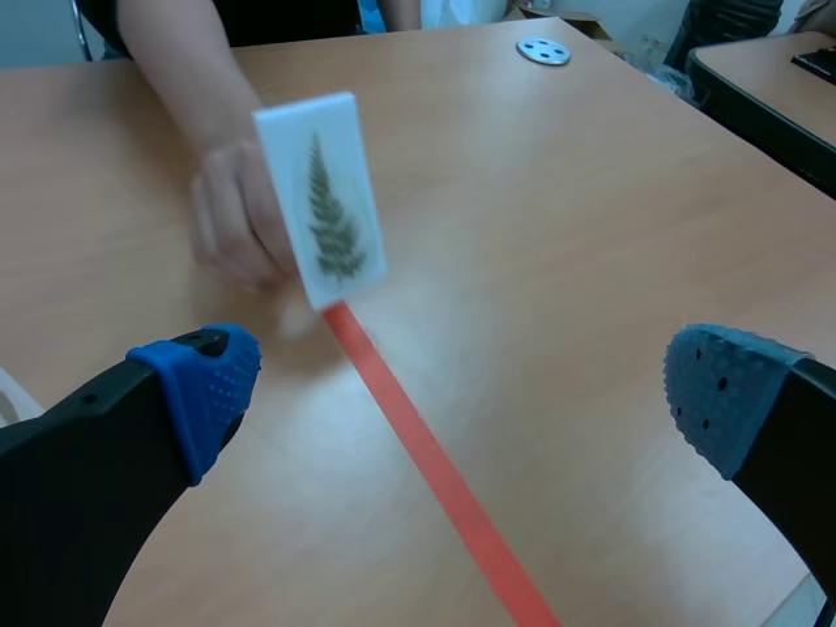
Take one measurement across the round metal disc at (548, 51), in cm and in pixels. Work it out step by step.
Physical span ~ 6.9 cm
Endpoints: (516, 46), (570, 55)
Apparent span = sqrt((570 - 516)**2 + (55 - 46)**2) = 55 px
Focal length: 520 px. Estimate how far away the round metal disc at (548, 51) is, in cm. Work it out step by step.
Distance from the camera = focal length * physical span / apparent span = 520 * 6.9 / 55 = 65.2 cm
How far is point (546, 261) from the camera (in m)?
0.415
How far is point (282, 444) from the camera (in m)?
0.292
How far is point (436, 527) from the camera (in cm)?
27.9
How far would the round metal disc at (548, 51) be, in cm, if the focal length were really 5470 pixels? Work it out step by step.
Distance from the camera = focal length * physical span / apparent span = 5470 * 6.9 / 55 = 686.2 cm
